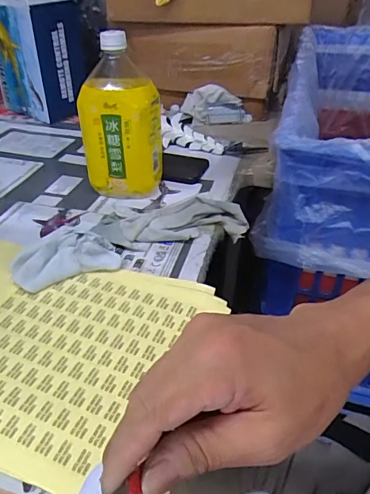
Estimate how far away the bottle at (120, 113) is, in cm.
54.3
